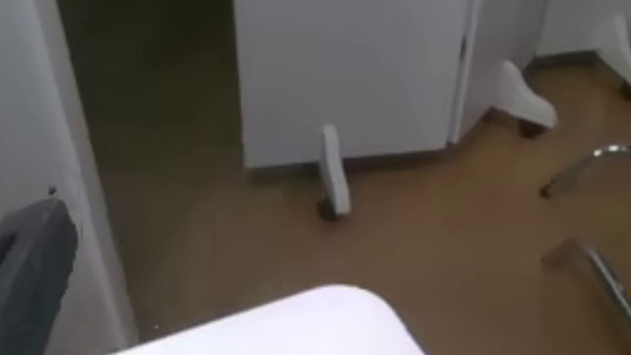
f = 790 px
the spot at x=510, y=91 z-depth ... 1.6 m
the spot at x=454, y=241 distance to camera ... 1.4 m
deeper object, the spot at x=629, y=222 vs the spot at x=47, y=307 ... the spot at x=629, y=222
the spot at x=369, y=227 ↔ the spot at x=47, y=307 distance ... 1.3 m
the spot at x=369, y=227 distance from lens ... 1.4 m
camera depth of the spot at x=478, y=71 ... 1.5 m
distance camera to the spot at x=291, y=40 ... 1.4 m
